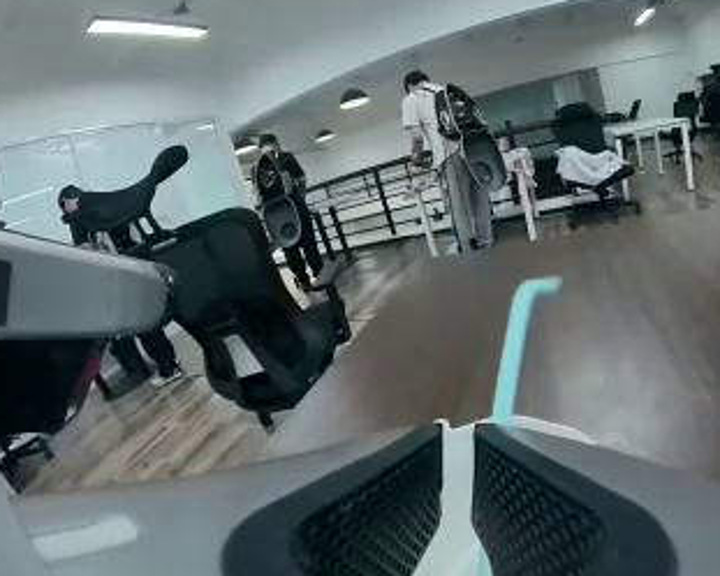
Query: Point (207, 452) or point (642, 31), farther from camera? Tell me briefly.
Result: Probably point (642, 31).
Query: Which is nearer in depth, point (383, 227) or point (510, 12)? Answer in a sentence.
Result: Point (510, 12) is closer to the camera.
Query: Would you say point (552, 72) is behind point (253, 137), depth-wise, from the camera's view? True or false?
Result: False.
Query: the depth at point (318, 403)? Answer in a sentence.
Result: That's 0.38 m.
